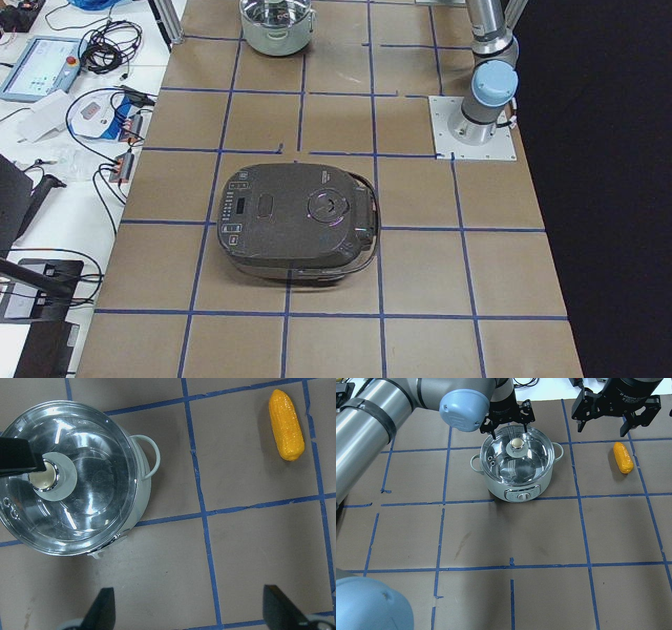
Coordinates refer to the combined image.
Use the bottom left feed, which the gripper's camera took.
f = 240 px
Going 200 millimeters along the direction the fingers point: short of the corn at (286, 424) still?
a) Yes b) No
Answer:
a
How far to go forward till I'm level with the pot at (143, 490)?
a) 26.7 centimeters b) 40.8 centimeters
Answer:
a
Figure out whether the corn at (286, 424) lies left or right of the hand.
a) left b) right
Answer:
b
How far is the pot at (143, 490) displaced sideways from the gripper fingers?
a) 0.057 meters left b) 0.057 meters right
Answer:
a
